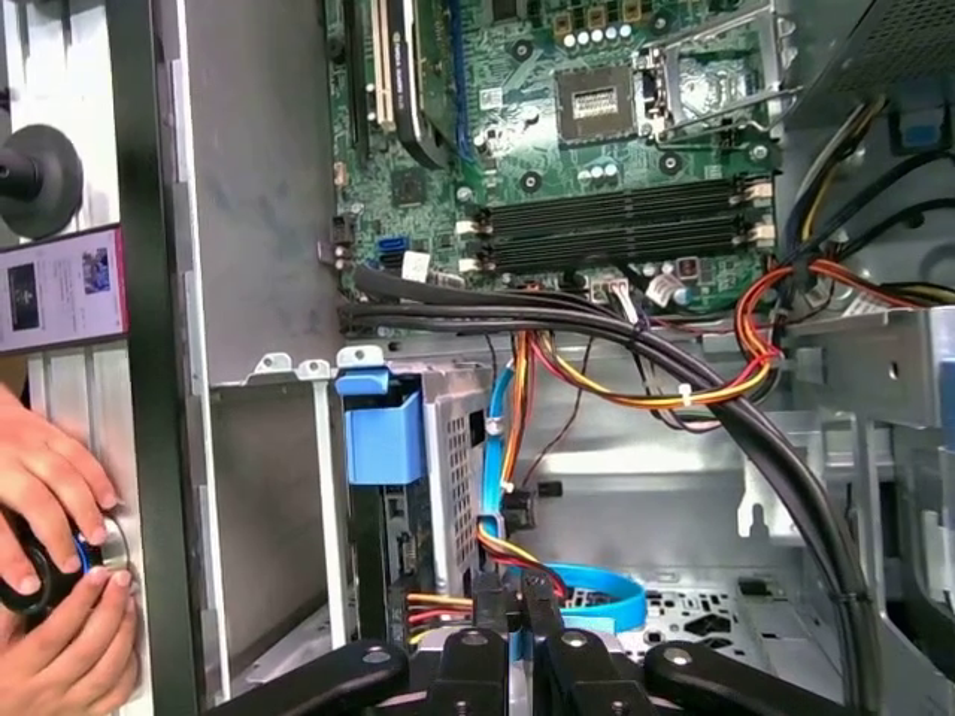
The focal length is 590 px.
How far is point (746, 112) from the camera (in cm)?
29.7
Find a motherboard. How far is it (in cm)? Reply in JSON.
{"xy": [561, 145], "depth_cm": 32.5}
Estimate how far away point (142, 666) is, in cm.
41.9
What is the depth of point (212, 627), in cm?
20.8
